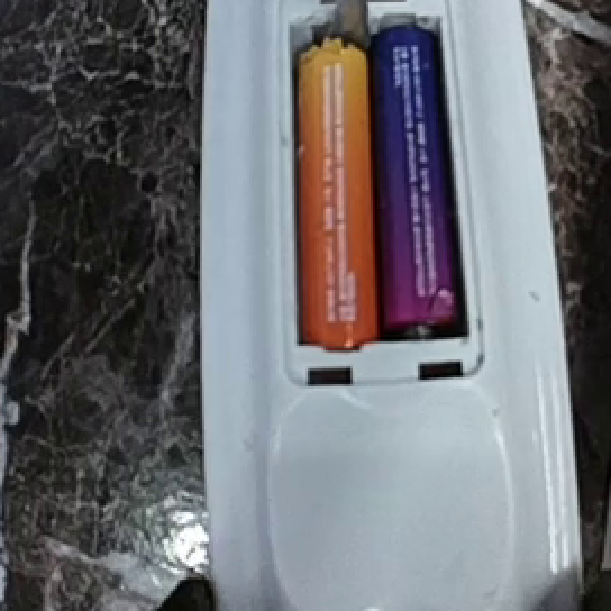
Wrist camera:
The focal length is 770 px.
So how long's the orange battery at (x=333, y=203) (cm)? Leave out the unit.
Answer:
4.1
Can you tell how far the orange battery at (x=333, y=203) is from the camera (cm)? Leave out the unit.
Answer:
9.9
